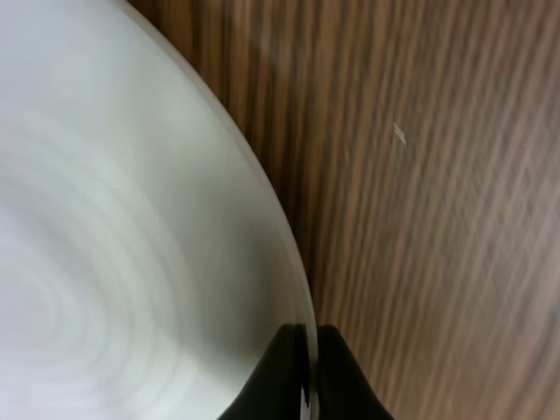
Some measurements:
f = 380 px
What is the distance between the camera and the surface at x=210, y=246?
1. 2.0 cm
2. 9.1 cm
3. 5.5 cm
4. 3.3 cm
2
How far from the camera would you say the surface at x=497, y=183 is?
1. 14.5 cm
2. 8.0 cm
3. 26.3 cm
2
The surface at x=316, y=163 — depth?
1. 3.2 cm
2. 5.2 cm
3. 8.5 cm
3
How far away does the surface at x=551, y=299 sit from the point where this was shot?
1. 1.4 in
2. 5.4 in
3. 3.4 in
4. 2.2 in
3
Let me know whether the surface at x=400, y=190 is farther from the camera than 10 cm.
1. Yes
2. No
2
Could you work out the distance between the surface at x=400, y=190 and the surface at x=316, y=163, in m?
0.020 m
